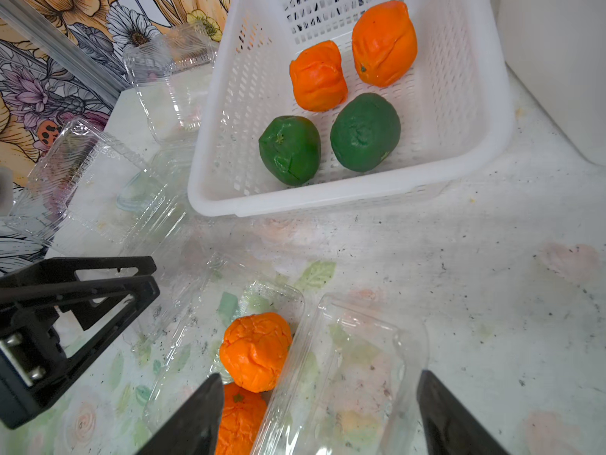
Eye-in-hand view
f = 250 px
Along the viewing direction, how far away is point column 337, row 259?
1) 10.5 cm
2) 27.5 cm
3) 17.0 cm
2) 27.5 cm
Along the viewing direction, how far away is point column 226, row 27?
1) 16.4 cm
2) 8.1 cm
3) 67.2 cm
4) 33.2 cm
4) 33.2 cm
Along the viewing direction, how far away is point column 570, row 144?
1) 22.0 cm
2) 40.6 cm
1) 22.0 cm
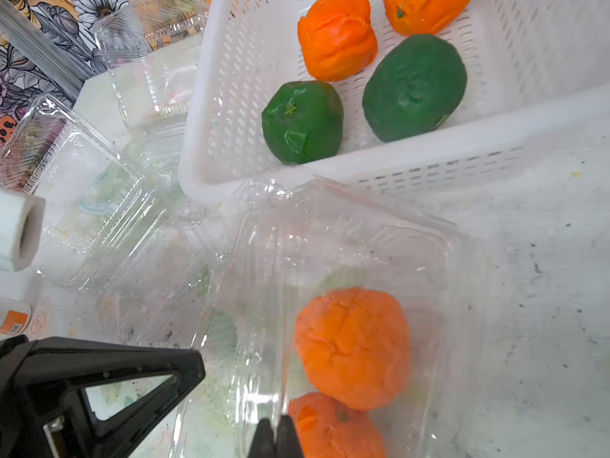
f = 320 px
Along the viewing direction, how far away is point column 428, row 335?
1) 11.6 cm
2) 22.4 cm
2) 22.4 cm
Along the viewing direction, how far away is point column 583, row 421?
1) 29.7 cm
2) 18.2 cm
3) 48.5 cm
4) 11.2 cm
2) 18.2 cm
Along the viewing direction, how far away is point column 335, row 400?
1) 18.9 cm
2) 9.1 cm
1) 18.9 cm
